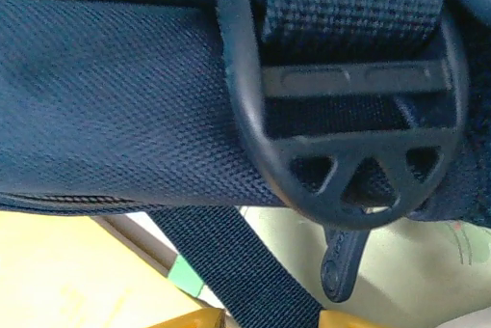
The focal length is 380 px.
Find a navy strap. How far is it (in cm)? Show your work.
Pixel: (265, 300)
Edge pixels: (229, 312), (282, 266)
Apparent size = sqrt((282 - 229)**2 + (312 - 266)**2) = 70 px
Real size ~ 1.9 cm
Distance = focal length * real size / apparent size = 380 * 1.9 / 70 = 10.3 cm
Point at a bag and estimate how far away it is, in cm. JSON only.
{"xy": [107, 104], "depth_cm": 4.6}
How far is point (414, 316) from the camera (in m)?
0.13
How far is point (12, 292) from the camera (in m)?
0.21
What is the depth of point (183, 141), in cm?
4.8
